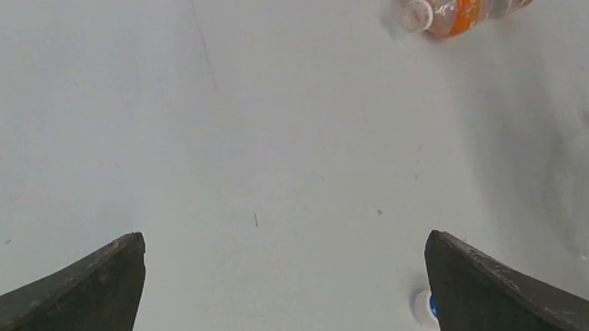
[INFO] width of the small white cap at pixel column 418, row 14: 0.031 m
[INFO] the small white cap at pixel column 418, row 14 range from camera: 0.466 m
